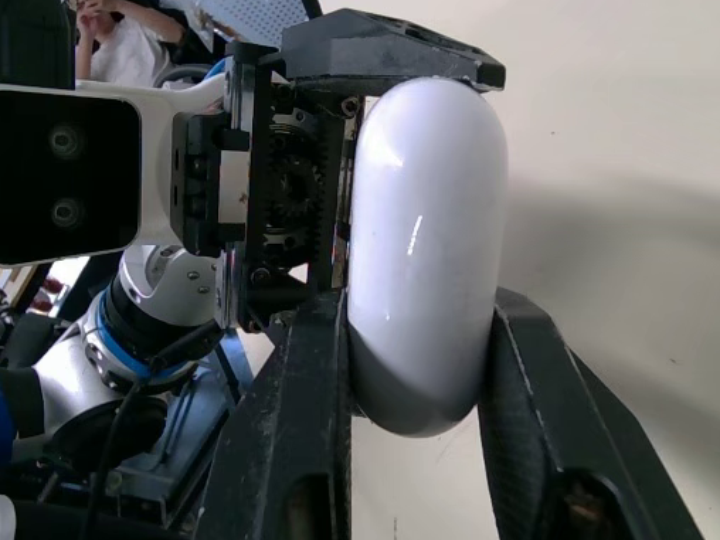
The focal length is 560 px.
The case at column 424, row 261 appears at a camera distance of 0.07 m.
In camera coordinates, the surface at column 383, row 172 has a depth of 0.07 m.
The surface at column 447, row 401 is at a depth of 0.08 m.
